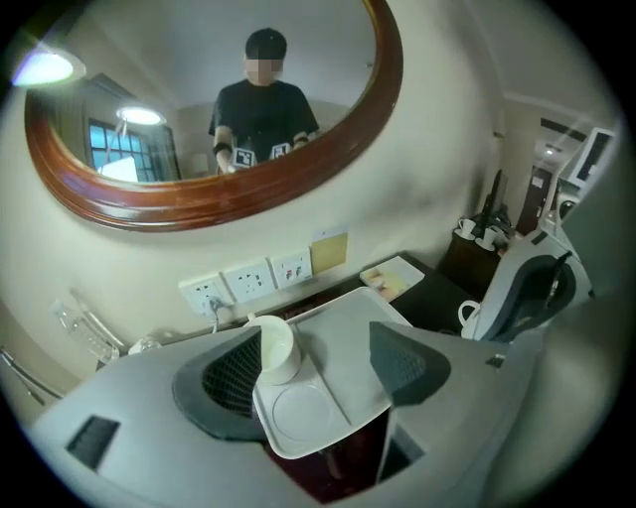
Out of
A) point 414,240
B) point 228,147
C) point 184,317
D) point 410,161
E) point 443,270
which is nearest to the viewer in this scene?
point 228,147

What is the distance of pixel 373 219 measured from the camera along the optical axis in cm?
38.6

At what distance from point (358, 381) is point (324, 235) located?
0.297 metres

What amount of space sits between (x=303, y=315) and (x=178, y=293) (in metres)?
0.267

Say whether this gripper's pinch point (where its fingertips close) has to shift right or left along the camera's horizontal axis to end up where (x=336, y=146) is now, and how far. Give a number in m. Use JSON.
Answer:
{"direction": "right", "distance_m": 0.030}

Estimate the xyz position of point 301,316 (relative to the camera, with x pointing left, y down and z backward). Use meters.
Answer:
(0.028, 0.140, -0.308)

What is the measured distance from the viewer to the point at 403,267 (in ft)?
1.436

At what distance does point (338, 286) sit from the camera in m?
0.418

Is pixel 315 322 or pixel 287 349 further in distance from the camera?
pixel 315 322

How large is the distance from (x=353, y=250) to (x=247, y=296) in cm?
29.1

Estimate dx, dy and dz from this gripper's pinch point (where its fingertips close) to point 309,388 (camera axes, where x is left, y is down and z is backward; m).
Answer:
(0.016, 0.172, -0.085)

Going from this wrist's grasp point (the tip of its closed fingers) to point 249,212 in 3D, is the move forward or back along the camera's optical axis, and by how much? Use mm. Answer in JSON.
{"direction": "forward", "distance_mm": 108}

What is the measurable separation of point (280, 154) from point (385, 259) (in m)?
0.466

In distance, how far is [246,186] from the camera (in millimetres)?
198

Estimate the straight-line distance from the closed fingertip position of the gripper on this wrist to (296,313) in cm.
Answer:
26.4

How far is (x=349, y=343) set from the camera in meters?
0.265

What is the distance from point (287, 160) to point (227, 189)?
0.328 ft

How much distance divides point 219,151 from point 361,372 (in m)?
0.420

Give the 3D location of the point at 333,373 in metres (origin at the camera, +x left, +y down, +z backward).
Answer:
(-0.033, 0.215, -0.218)

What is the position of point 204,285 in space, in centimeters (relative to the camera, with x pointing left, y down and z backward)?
(21.5, 6.6, -25.0)

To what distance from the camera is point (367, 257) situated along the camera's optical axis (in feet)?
1.474

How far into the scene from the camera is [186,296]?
240mm

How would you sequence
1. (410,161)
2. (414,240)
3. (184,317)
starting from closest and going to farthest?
(184,317), (410,161), (414,240)

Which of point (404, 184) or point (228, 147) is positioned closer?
point (228, 147)

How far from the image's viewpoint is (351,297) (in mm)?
355

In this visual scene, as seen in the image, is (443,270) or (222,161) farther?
(443,270)

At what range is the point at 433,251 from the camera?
0.760 metres
